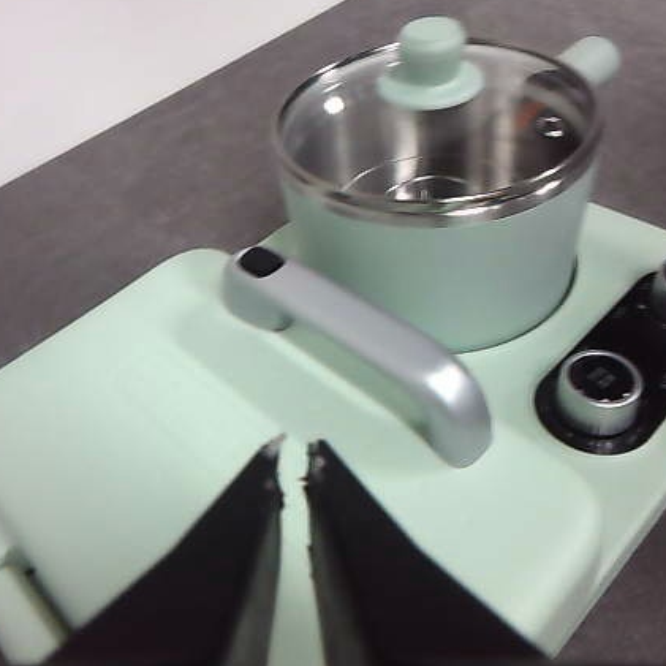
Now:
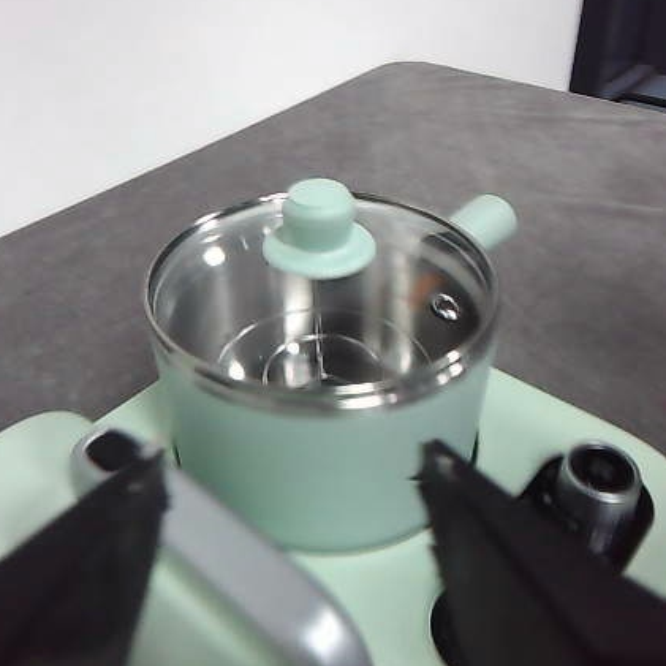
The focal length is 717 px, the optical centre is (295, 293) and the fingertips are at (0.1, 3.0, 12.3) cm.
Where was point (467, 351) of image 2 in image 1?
[569, 166]
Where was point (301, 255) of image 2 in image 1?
[415, 90]
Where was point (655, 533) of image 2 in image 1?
out of view
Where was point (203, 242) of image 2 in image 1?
[324, 92]
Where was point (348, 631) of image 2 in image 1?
[469, 380]
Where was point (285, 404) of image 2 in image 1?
[405, 216]
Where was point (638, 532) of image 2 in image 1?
out of view
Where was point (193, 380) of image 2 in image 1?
[324, 204]
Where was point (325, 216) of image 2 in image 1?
[439, 49]
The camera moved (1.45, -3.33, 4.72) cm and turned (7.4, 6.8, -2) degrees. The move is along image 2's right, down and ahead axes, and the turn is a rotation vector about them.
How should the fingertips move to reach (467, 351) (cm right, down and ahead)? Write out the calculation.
In image 1: (569, 166)
Lens distortion: small
Corrected for the turn = (569, 166) rotated by (-7.4, -6.8, 2) degrees = (475, 271)
Disparity in y = 271 - 351 = -80 px
Pixels from centre = 271 - 293 = -22 px
Depth = (focal length * move down - pixels from centre * move ahead) / disparity = (717 * (-3.33) - (-22) * 4.72) / (-80) = (-2387.61 - (-103.84)) / (-80) = -2283.77 / (-80) = 28.5 cm
Right of the camera = (x - centre x) * depth / focal length = (467 - 295) * 28.5 / 717 = 6.8 cm
Down from the camera = (y - centre y) * depth / focal length = (351 - 293) * 28.5 / 717 = 2.3 cm
From the fingertips = (right, down, depth) - fingertips = (6.8, 2.3, 28.5) - (0.1, 3.0, 12.3) = (6.7, -0.7, 16.2) cm
Is that point where the fingertips would close? no
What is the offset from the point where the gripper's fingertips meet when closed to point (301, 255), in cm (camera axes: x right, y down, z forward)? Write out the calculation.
In image 1: (415, 90)
Lens distortion: small
Corrected for the turn = (415, 90) rotated by (-7.4, -6.8, 2) degrees = (332, 192)
Disparity in y = 192 - 255 = -63 px
Pixels from centre = 192 - 293 = -101 px
Depth = (focal length * move down - pixels from centre * move ahead) / disparity = (717 * (-3.33) - (-101) * 4.72) / (-63) = (-2387.61 - (-476.72)) / (-63) = -1910.89 / (-63) = 30.3 cm
Right of the camera = (x - centre x) * depth / focal length = (301 - 295) * 30.3 / 717 = 0.3 cm
Down from the camera = (y - centre y) * depth / focal length = (255 - 293) * 30.3 / 717 = -1.6 cm
From the fingertips = (right, down, depth) - fingertips = (0.3, -1.6, 30.3) - (0.1, 3.0, 12.3) = (0.2, -4.6, 18.0) cm
Is that point where the fingertips would close? no
